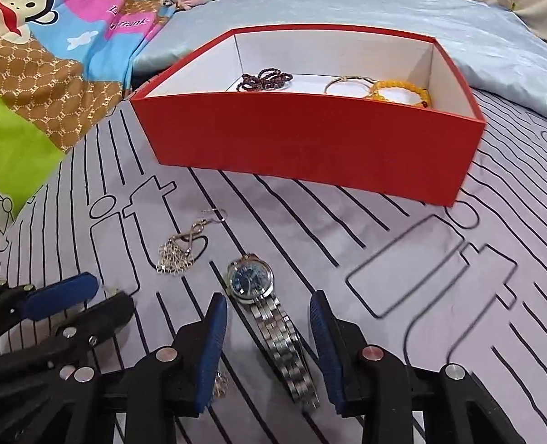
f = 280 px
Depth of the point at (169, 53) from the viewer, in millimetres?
About 347 millimetres
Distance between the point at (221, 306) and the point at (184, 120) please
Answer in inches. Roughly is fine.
About 5 inches
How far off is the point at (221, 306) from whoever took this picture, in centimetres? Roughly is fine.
About 11 centimetres
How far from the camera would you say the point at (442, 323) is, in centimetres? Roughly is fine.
About 12 centimetres
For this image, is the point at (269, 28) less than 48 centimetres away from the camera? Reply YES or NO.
YES
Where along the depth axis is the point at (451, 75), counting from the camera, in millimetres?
About 163 millimetres
